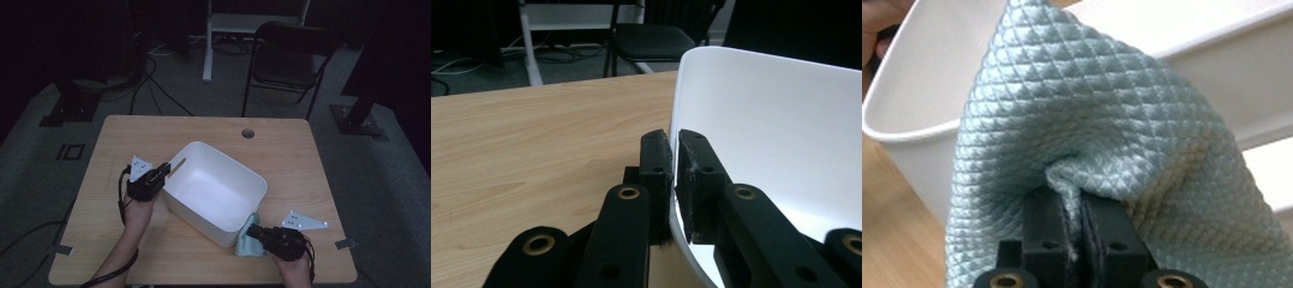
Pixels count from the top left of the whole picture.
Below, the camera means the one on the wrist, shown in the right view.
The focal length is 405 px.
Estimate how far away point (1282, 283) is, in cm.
12.2
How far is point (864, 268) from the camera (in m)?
0.314
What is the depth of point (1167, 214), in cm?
10.4
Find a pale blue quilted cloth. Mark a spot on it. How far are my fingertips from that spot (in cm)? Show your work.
Where the fingertips would meet: at (1058, 225), depth ≈ 11.2 cm
Pale blue quilted cloth: at (1098, 119), depth ≈ 8.9 cm
Ahead = object depth − fingertip depth = 8.9 − 11.2 = -2.3 cm
Right of the fingertips ≈ 0.7 cm
Down from the fingertips ≈ -2.5 cm
Distance = √(ahead² + right² + down²) = √((-2.3)² + 0.7² + (-2.5)²) = 3.5 cm
